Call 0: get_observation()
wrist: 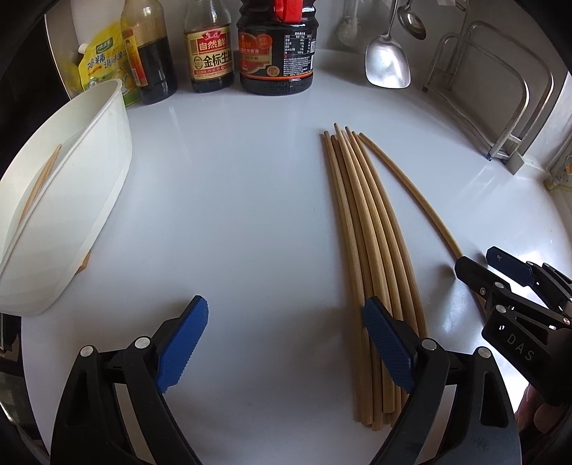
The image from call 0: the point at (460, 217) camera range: 162 millimeters.
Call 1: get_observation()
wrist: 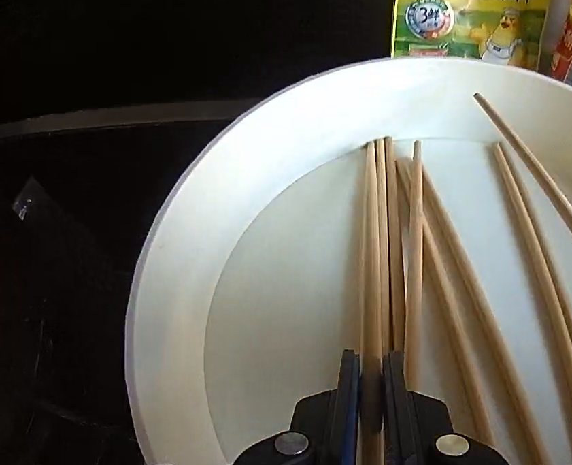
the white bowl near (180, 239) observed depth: 180 millimeters.
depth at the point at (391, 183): 231 millimeters.
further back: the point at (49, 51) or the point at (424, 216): The point at (49, 51).
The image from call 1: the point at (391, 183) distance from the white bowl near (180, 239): 122 millimeters.
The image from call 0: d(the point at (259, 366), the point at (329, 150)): 177 millimeters.
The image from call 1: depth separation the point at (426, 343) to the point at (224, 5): 81 millimeters.
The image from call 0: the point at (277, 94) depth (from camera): 236 millimeters.
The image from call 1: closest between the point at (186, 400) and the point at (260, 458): The point at (260, 458).
